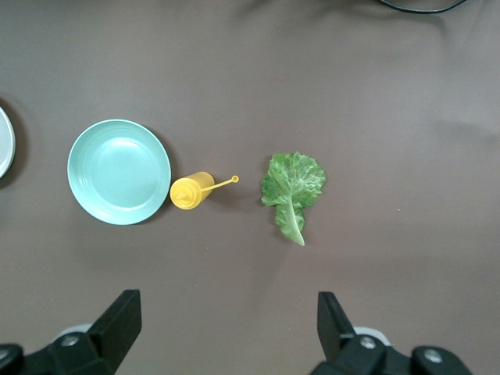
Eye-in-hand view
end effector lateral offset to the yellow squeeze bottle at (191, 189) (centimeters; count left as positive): +7.4
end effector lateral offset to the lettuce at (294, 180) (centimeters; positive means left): -9.3
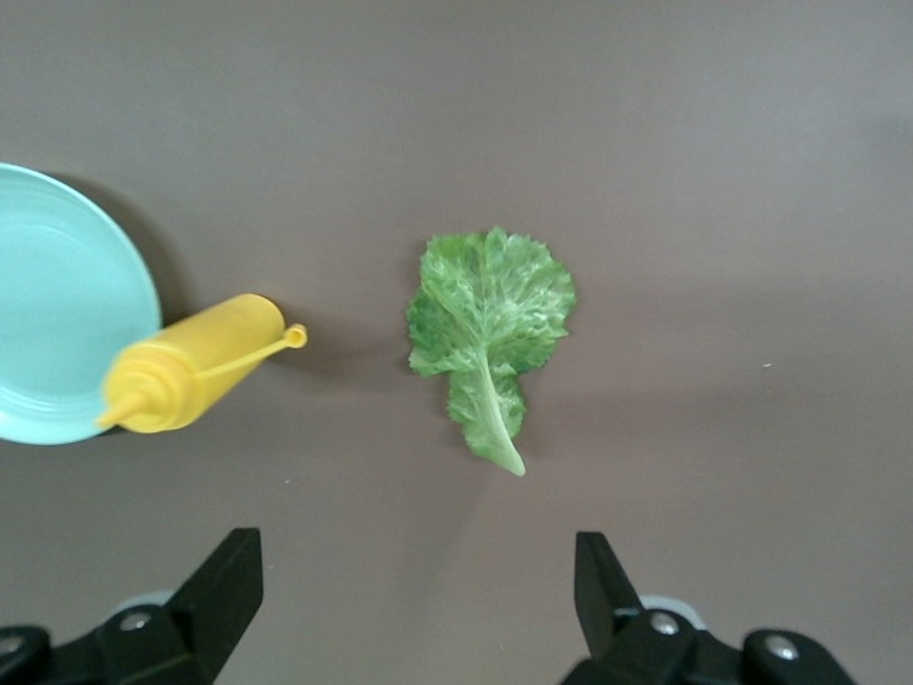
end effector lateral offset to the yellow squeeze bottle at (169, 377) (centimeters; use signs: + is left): +12.8
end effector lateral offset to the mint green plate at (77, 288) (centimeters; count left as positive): +26.2
